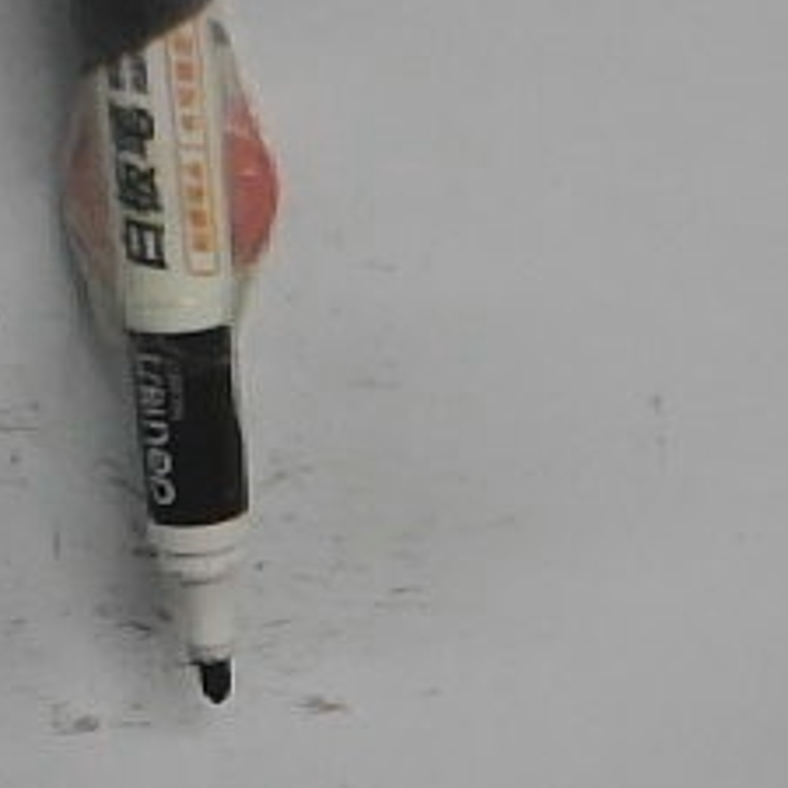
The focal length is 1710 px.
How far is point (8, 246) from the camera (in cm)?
24.6
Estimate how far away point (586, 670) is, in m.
0.28
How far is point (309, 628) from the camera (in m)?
0.27
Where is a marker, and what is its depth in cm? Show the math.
Location: (169, 169)
Edges: (78, 252), (260, 254)
Size in pixels = √((260 - 78)² + (254 - 252)²) = 182 px
True size ≈ 2.5 cm
Distance = focal length × true size / size in pixels = 1710 × 2.5 / 182 = 23.5 cm
